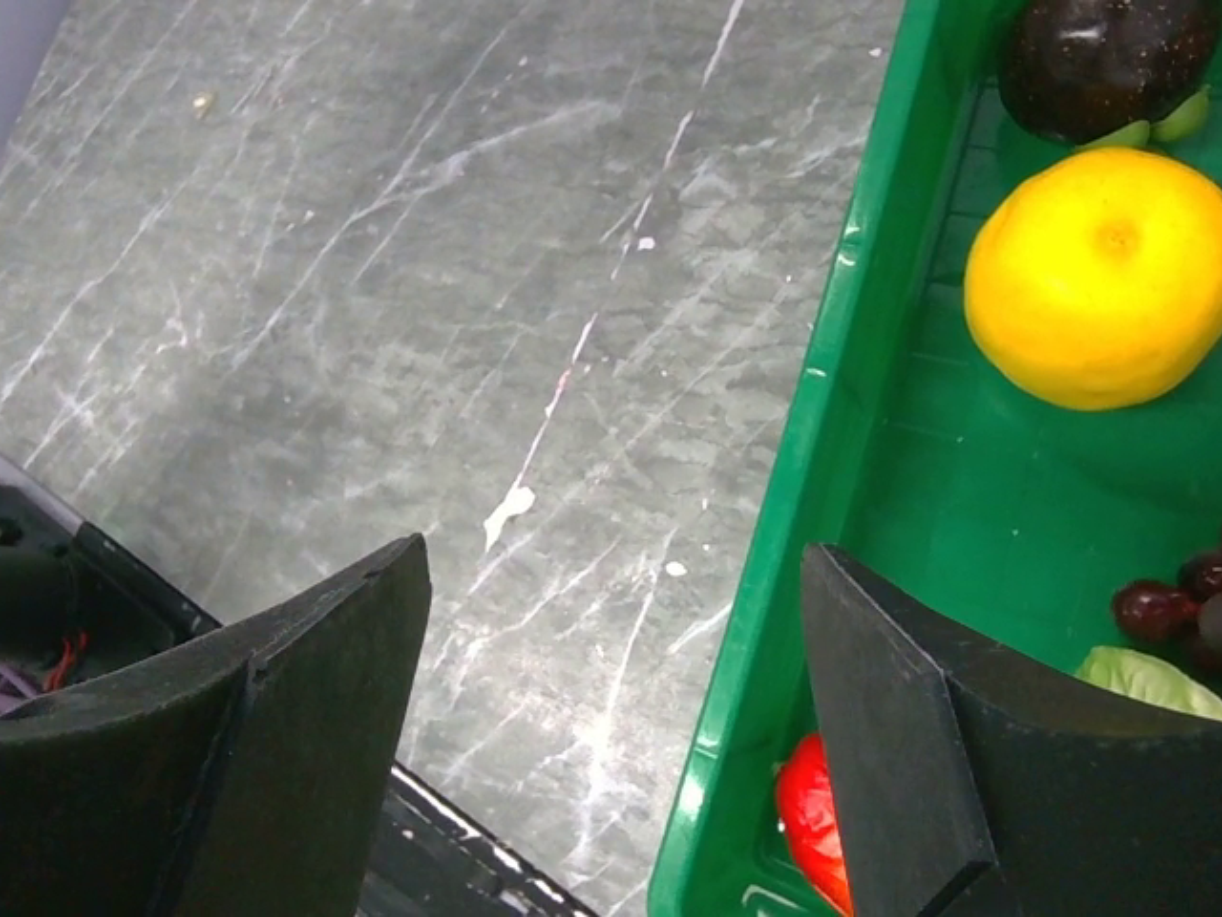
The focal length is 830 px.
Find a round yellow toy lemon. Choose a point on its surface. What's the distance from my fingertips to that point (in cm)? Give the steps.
Where the fingertips would meet: at (614, 559), depth ≈ 14.9 cm
Round yellow toy lemon: at (1106, 276), depth ≈ 22.6 cm
Forward = object depth - fingertip depth = 22.6 - 14.9 = 7.7 cm
Right of the fingertips ≈ 13.2 cm
Down from the fingertips ≈ -6.8 cm
Total distance = √(forward² + right² + down²) = √(7.7² + 13.2² + (-6.8)²) = 16.7 cm
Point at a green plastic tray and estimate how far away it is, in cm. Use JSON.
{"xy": [1011, 501], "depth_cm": 28.9}
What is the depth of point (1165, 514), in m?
0.271
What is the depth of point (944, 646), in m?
0.092
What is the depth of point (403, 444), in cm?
39.7
